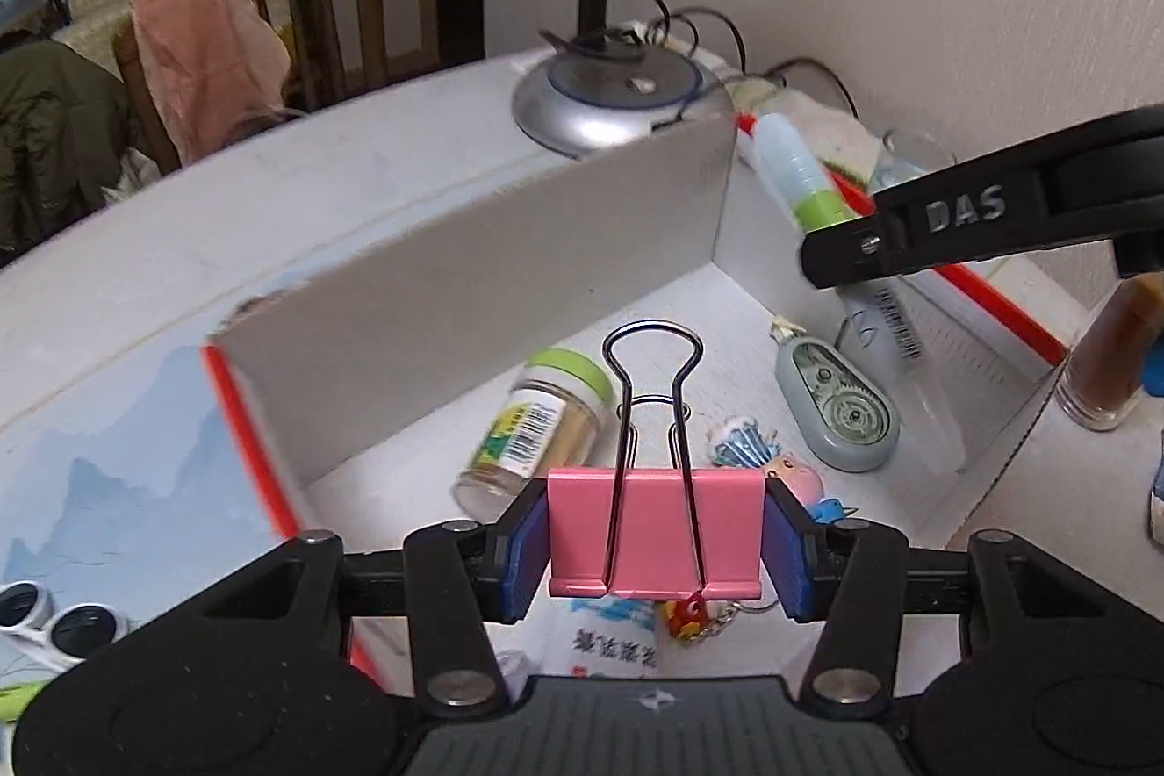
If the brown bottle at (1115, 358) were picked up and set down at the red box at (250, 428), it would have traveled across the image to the left.
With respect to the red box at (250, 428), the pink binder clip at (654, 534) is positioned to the right in the frame.
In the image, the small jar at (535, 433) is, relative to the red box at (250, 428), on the right.
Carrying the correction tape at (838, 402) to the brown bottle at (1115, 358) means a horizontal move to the right in the frame.
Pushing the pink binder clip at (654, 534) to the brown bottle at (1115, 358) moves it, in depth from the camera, farther
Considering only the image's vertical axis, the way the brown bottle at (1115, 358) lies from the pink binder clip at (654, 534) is up.
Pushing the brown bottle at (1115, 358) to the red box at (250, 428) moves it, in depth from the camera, closer
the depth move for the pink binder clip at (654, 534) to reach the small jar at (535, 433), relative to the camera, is farther
